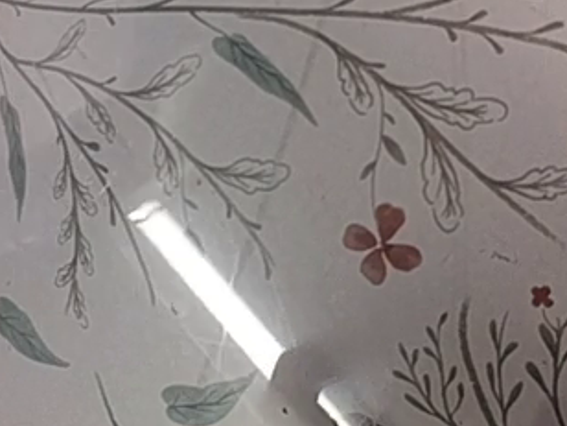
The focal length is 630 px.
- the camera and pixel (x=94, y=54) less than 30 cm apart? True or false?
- True
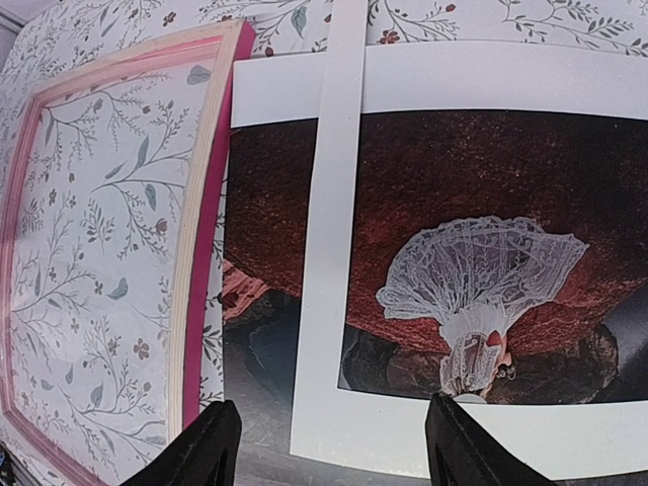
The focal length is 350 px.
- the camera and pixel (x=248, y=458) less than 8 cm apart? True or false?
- False
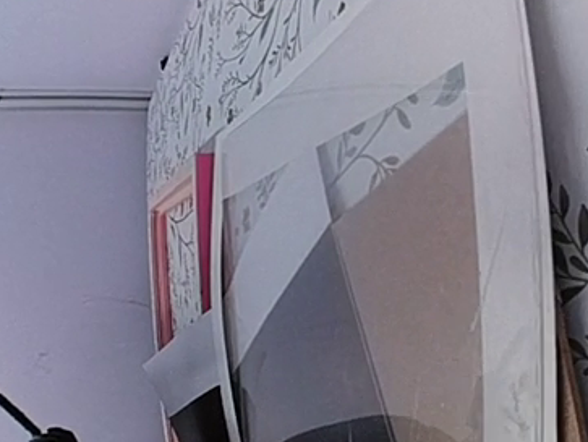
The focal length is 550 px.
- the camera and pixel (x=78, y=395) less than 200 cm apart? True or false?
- True
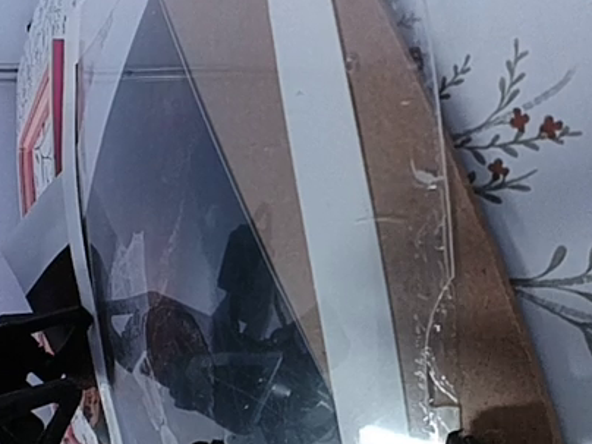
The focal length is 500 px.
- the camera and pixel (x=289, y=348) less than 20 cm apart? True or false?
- True
